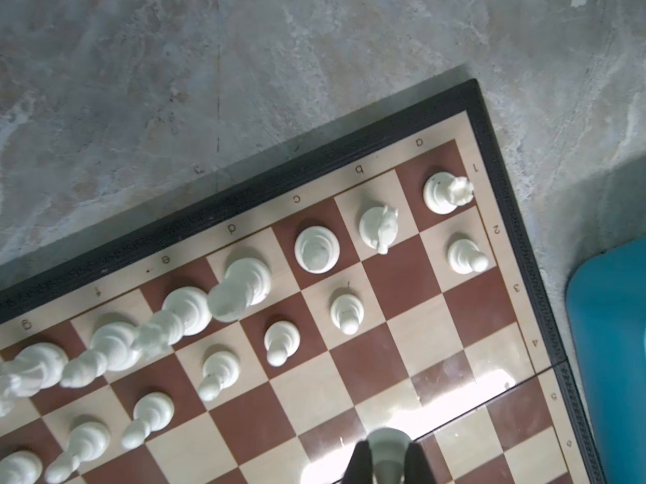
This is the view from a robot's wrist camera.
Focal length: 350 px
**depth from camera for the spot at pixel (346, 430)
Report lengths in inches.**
I'd say 6.9 inches.

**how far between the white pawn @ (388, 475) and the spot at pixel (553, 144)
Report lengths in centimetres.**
Roughly 17.3 centimetres.

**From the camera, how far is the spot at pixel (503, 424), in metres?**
The depth is 0.173 metres.

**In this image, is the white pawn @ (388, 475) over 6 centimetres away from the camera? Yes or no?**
Yes

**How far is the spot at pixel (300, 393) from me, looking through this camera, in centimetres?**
Looks like 17.4 centimetres.

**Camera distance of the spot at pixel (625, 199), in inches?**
It's about 6.9 inches away.

